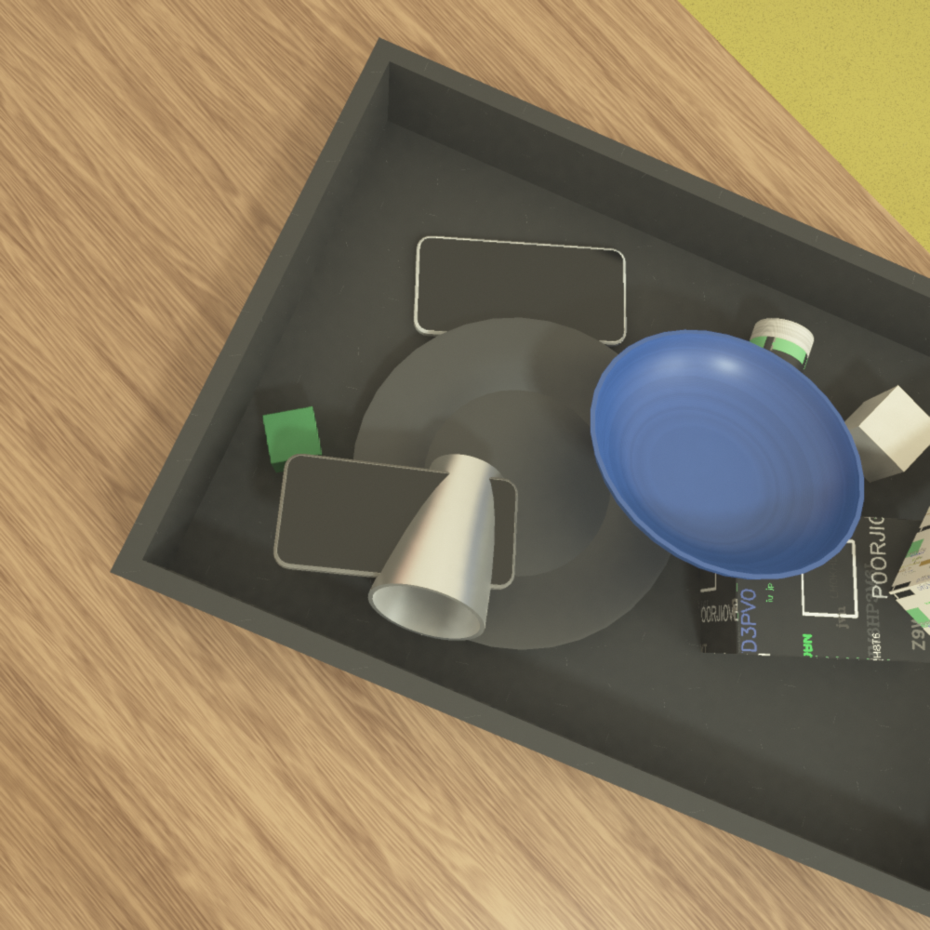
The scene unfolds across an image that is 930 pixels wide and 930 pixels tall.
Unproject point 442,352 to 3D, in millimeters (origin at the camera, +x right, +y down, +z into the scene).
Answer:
(-16, -81, 637)

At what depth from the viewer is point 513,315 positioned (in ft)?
2.154

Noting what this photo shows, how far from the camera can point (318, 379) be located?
2.101 ft

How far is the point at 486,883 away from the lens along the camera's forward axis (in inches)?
23.24

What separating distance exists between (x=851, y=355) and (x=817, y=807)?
334 mm

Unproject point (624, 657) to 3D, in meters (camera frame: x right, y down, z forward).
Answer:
(0.112, 0.135, 0.625)

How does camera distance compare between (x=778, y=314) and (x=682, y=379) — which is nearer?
(x=682, y=379)

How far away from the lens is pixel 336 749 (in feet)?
1.957

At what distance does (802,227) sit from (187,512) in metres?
0.465

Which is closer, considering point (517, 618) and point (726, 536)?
point (726, 536)

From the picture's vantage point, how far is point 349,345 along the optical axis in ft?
2.125

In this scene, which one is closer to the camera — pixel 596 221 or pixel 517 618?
pixel 517 618

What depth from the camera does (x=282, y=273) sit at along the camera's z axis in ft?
1.895

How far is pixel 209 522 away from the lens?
61.3cm

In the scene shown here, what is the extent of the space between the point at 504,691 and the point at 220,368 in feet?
0.938

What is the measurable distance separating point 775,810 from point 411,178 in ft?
1.727

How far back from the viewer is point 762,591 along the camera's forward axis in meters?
0.578
